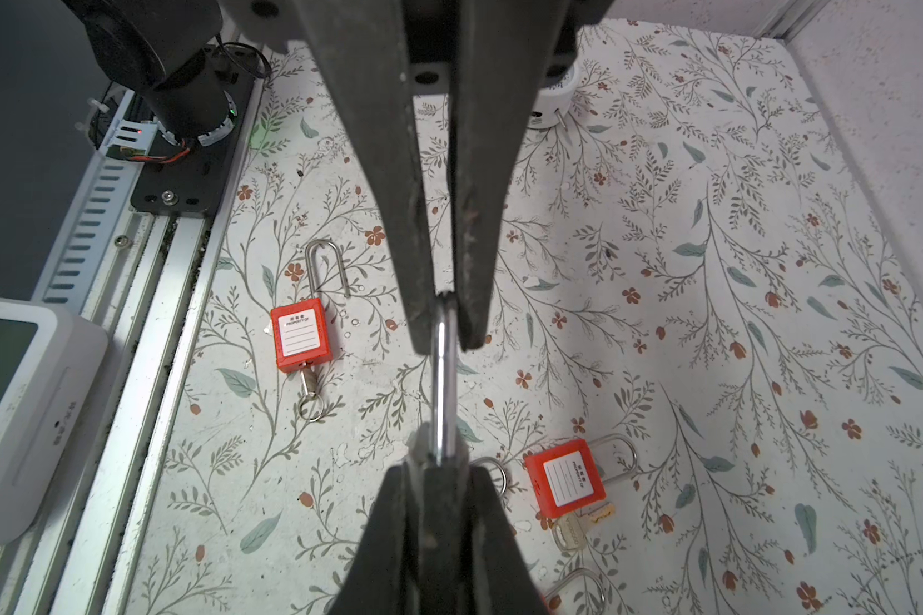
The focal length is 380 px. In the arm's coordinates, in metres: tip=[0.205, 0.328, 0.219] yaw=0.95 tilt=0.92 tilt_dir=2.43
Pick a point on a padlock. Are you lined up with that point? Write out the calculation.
Padlock: pixel (299, 325)
Where the gripper would land if lowered straight down: (401, 474)
Offset right in the picture ≈ -0.083 m
Offset up in the picture ≈ 0.099 m
Picture right, in the arm's axes = (cos(yaw), sin(yaw)) = (cos(0.95), sin(0.95)) = (0.582, 0.813)
Picture up, in the arm's axes = (-sin(yaw), cos(yaw)) = (-0.813, 0.582)
Move = offset right × picture right + offset up × picture up = -0.083 × (0.582, 0.813) + 0.099 × (-0.813, 0.582) = (-0.129, -0.010) m
Target = tip + move = (0.205, 0.328) + (-0.129, -0.010) = (0.076, 0.318) m
Length of the move = √((-0.129)² + (-0.010)²) = 0.129 m
Lined up (within 0.02 m)? 0.129 ≥ 0.02, so no
